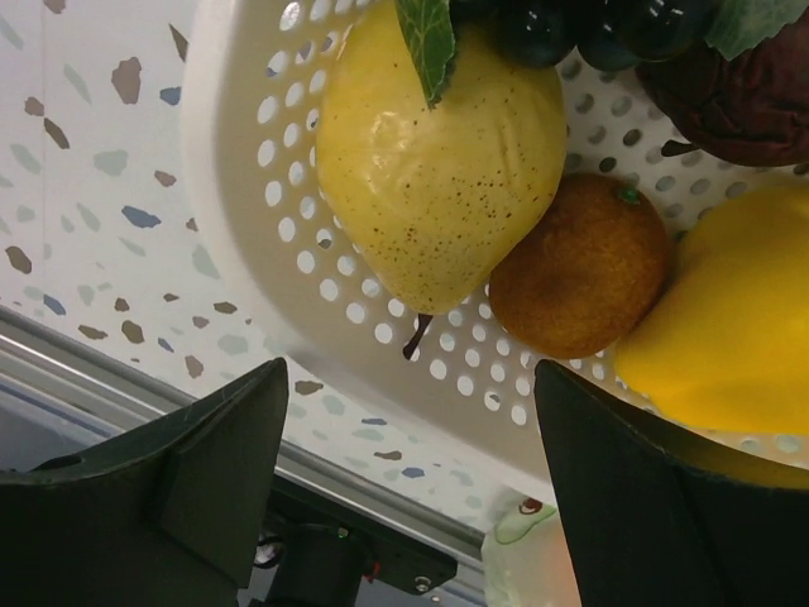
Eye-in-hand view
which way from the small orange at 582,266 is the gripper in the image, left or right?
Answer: left
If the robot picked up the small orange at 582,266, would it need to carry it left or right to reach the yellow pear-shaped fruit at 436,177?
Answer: left
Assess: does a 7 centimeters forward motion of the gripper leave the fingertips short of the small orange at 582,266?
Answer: nope
